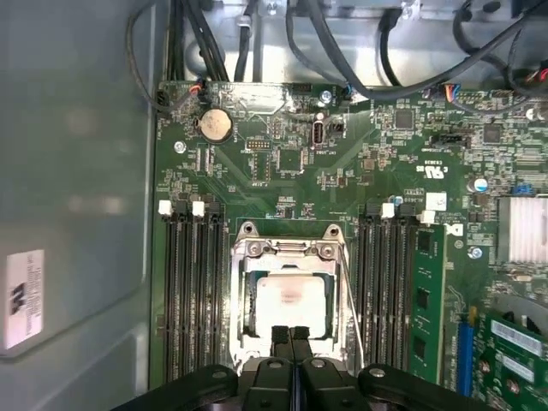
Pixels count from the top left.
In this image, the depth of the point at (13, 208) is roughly 4 in.
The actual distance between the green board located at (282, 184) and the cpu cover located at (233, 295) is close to 3 in.
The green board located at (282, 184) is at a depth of 9 in.
